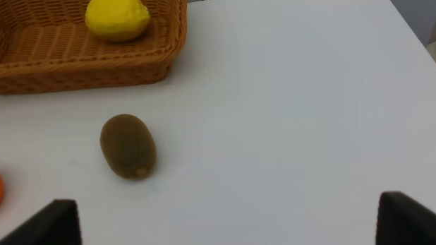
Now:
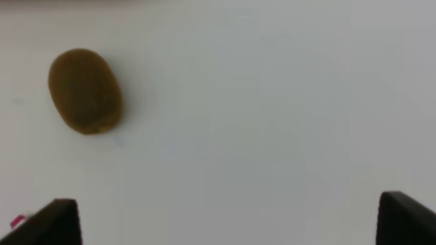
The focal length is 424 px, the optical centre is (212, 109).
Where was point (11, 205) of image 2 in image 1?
hidden
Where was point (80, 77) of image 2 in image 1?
[124, 130]
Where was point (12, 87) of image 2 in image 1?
[68, 150]
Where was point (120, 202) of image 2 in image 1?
[153, 233]
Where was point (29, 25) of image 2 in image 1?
[85, 108]
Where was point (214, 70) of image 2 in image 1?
[233, 131]
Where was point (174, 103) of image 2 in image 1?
[200, 156]
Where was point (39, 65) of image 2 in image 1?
[91, 134]
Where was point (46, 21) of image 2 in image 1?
[99, 104]
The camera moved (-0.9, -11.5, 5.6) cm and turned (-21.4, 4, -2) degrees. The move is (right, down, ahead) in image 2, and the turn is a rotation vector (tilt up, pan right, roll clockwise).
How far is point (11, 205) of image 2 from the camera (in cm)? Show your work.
In image 1: hidden, so can't triangulate
Depth by eye ≈ 34.7 cm
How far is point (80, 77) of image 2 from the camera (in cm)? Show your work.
In image 1: (124, 130)
Lens distortion: small
Without the rotation = (124, 130) rotated by (21.4, -4, 2) degrees = (89, -39)
Shift in y = -39 - 77 = -116 px
Pixels from centre = -39 - 109 = -148 px
Depth = (focal length * move down - pixels from centre * move ahead) / shift = (424 * (-11.5) - (-148) * 5.6) / (-116) = (-4876 - (-828.8)) / (-116) = -4047.2 / (-116) = 34.9 cm
